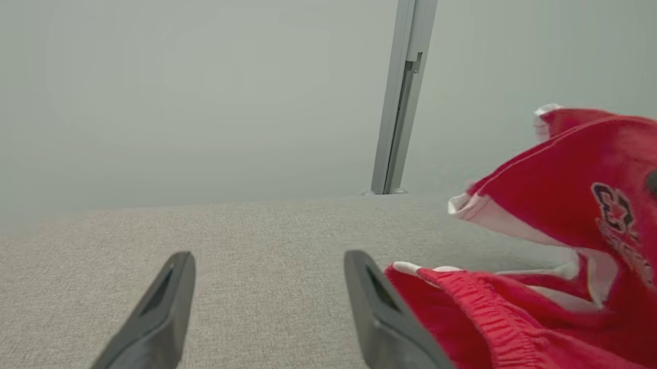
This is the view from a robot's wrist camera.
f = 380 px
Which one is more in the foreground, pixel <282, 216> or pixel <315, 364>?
Of the two, pixel <282, 216> and pixel <315, 364>, the one nearest the camera is pixel <315, 364>.
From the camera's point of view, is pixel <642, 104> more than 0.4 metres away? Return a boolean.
True
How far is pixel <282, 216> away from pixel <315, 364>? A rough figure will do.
The vector from pixel <282, 216> to pixel <315, 364> has a length of 0.21 metres.
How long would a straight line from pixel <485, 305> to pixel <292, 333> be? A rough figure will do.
The estimated distance from pixel <292, 333> to pixel <485, 305> is 0.12 metres.
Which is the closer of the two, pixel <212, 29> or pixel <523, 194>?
The nearer to the camera, of pixel <212, 29> and pixel <523, 194>, is pixel <523, 194>.
